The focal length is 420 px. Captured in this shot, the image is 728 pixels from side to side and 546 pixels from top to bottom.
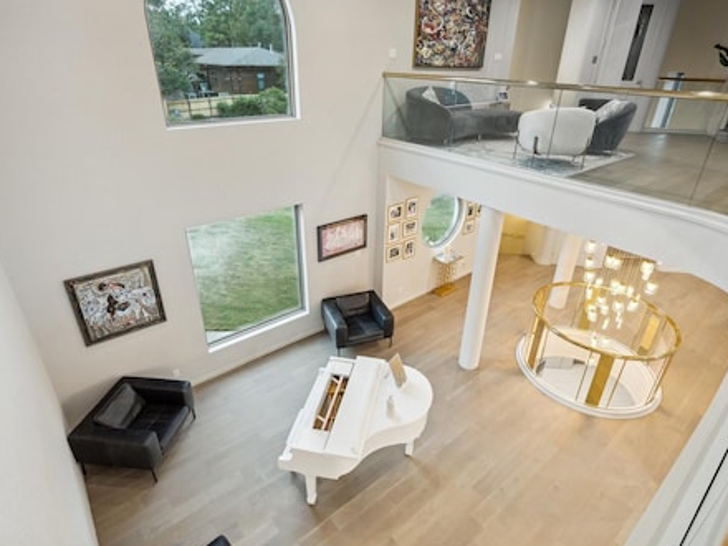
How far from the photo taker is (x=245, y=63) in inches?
199

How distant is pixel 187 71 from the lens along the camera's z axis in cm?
470

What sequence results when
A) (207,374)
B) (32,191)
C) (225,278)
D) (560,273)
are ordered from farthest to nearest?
1. (225,278)
2. (560,273)
3. (207,374)
4. (32,191)

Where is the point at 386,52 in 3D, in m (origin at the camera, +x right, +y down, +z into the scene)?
(0.34, -3.23, 6.06)

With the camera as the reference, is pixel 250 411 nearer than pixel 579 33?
Yes

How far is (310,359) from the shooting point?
6739 millimetres

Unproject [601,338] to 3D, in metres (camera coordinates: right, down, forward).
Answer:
(3.94, 1.07, 6.95)

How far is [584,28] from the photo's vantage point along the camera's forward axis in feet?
24.8

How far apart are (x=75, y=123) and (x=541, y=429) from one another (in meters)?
6.37

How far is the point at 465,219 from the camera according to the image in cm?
865

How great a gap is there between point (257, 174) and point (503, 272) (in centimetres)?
620

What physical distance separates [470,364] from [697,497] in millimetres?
5538

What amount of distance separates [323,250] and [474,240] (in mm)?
3924

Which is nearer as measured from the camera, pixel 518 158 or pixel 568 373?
pixel 518 158

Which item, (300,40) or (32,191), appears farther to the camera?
(300,40)

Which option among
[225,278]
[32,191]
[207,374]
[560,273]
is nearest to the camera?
[32,191]

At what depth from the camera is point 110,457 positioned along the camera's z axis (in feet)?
15.4

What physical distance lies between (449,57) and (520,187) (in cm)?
318

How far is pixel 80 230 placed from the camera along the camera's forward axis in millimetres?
4475

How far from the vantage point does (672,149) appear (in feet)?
13.7

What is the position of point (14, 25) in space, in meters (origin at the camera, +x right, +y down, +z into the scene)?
(-2.92, -2.08, 3.57)

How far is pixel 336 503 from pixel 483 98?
5.19 meters

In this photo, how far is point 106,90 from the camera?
4153 mm
